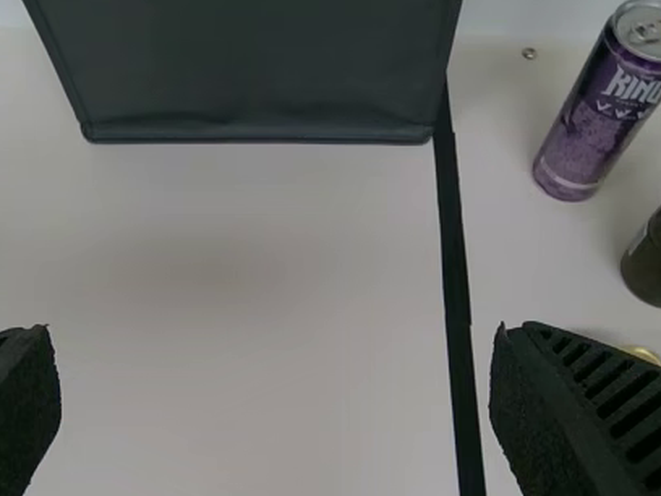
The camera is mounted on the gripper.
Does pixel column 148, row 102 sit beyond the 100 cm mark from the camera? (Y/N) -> N
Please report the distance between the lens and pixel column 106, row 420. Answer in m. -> around 0.422 m
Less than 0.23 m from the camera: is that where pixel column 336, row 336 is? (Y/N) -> N
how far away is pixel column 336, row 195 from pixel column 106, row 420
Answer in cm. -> around 24.4 cm
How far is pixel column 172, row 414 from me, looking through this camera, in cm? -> around 42.7 cm
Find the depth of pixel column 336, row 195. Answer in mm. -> around 519 mm
